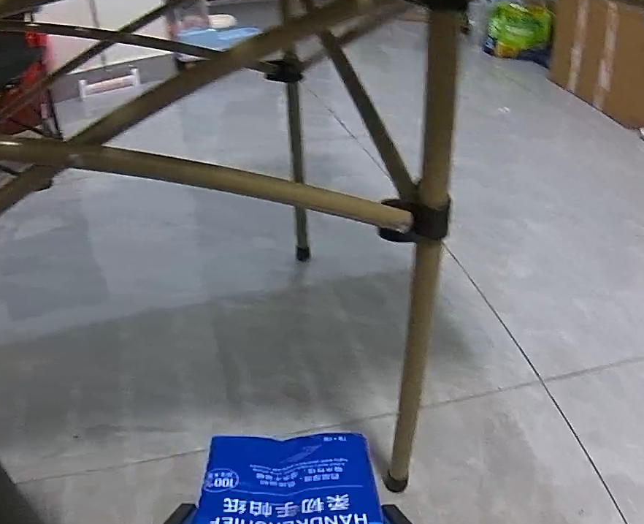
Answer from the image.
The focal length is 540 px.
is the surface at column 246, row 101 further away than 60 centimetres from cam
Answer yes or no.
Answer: yes
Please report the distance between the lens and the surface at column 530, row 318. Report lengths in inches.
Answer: 29.5 inches
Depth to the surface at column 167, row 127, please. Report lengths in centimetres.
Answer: 139.0 centimetres
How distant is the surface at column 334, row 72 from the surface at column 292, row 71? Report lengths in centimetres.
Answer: 122.3 centimetres
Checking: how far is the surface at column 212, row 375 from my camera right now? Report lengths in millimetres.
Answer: 651 millimetres
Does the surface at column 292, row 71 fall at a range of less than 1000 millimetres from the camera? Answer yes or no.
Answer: yes
